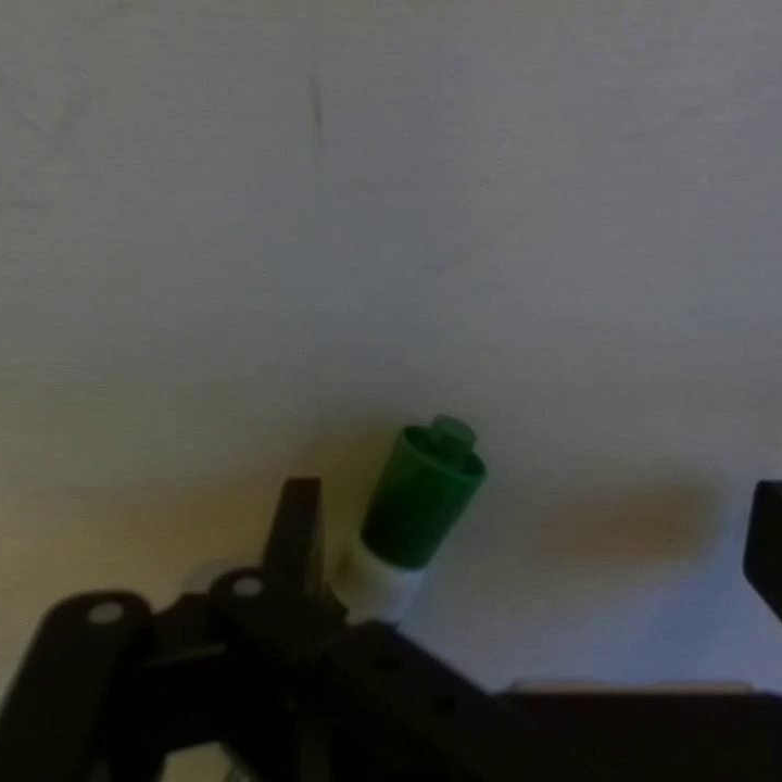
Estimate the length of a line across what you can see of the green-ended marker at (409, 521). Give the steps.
Real size ≈ 1.6 cm
Edge pixels: (371, 499), (442, 541)
Size in pixels = √((442 - 371)² + (541 - 499)²) = 82 px
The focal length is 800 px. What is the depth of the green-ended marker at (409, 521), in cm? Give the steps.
Distance = focal length · real size / size in pixels = 800 · 1.6 / 82 = 15.6 cm
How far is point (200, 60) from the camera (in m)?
0.137
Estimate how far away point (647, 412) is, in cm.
16.0
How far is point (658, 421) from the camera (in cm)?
16.0
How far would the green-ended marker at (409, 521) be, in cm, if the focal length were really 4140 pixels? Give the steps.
Distance = focal length · real size / size in pixels = 4140 · 1.6 / 82 = 80.8 cm
